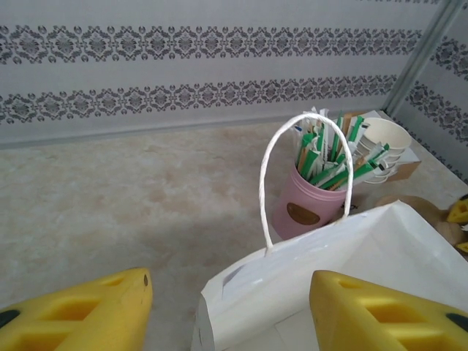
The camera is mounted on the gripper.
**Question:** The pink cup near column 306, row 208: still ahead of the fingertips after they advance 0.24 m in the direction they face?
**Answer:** Yes

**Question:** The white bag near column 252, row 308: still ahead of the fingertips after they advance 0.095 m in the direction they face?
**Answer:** Yes

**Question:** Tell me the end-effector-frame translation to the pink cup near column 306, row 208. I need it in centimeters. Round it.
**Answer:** Measured from the fingertips in gripper coordinates, the pink cup near column 306, row 208 lies 12 cm to the right, 18 cm down and 33 cm forward.

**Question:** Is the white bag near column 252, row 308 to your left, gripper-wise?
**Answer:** No

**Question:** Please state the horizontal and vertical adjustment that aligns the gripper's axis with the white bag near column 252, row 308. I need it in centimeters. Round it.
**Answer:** The gripper should go 2 cm to the right and 19 cm down.

